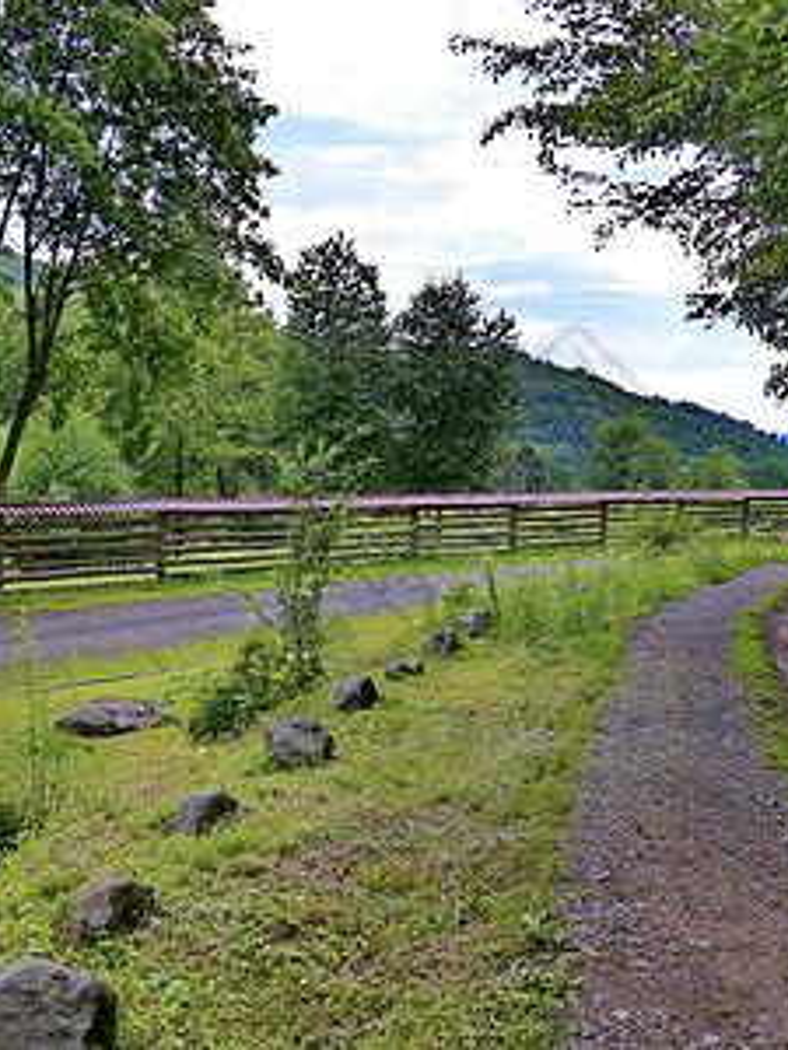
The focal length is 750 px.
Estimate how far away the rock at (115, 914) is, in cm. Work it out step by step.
Opposite edges: (65, 918), (154, 895)
Real size ≈ 33.2 cm
Size in the image = √((154 − 65)² + (918 − 895)²) = 92 px
Distance from the camera = focal length × real size / size in the image = 750 × 33.2 / 92 = 270.7 cm
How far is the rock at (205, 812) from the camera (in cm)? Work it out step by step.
Opposite edges: (172, 829), (230, 792)
Real size ≈ 32.5 cm
Size in the image = √((230 − 172)² + (829 − 792)²) = 69 px
Distance from the camera = focal length × real size / size in the image = 750 × 32.5 / 69 = 353.3 cm
